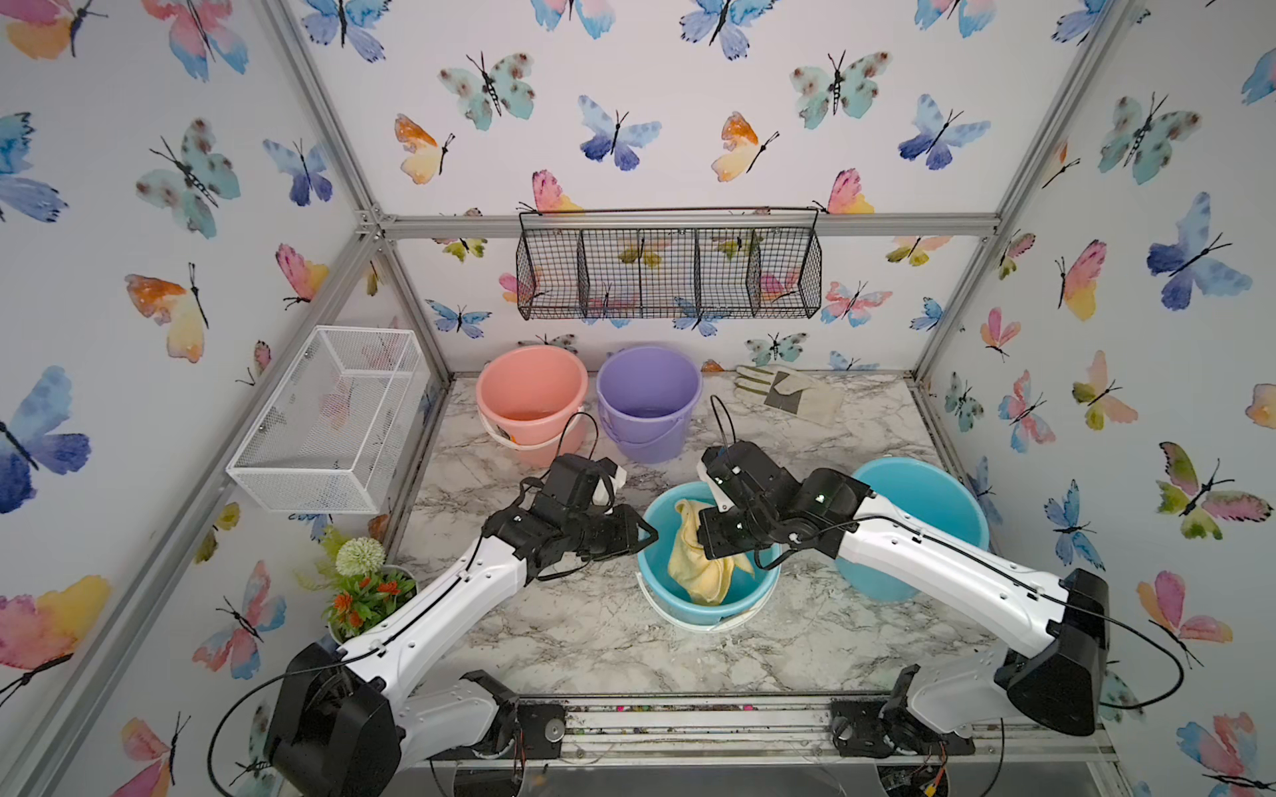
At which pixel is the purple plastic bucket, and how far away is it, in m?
(648, 415), 0.916 m
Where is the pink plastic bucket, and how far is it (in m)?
(535, 396), 0.958 m
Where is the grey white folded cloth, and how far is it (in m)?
(791, 388), 1.197 m
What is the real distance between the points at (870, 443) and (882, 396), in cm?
15.5
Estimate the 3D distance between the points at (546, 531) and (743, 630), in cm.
45.4
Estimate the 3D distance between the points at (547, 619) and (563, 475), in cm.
37.9
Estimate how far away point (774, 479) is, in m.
0.565
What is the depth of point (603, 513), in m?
0.721
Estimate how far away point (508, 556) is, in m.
0.537
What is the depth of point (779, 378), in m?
1.205
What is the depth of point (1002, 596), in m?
0.433
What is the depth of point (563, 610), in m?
0.877
